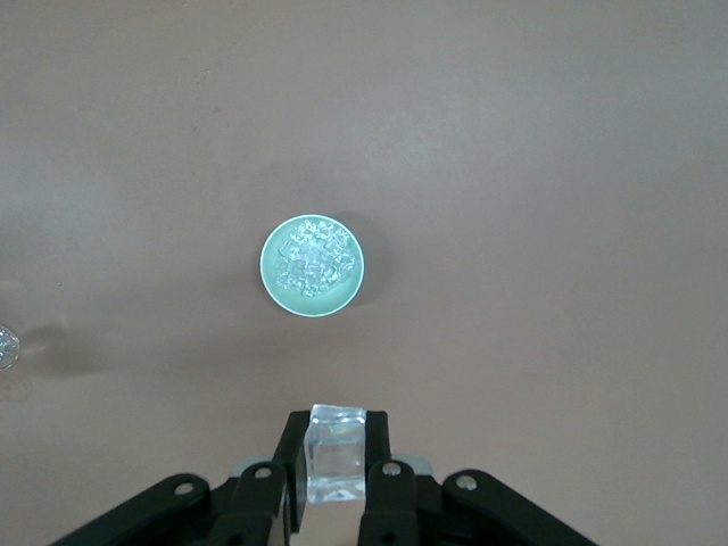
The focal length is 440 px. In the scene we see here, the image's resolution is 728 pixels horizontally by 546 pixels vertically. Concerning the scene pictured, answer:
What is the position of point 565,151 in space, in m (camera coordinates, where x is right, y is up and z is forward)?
(0.272, 0.168, 0.597)

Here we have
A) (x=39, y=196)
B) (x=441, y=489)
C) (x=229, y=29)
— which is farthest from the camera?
(x=39, y=196)

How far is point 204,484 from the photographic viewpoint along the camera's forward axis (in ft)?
0.366

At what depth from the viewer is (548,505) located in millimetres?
697

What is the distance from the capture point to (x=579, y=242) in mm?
619

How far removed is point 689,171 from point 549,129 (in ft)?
0.678

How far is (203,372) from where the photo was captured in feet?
2.132

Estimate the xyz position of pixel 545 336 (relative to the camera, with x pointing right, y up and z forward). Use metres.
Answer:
(0.262, -0.090, 0.644)

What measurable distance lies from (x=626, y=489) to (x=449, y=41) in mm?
724

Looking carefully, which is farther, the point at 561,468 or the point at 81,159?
the point at 561,468

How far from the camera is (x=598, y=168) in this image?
0.601m

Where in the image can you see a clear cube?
[334,453]

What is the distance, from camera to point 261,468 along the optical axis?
0.383 ft

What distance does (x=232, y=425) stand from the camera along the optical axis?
2.184 ft

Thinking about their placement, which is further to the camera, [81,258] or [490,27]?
[81,258]

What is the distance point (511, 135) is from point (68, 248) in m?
0.634

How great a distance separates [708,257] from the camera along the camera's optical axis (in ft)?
2.049

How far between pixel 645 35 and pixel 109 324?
0.836 meters
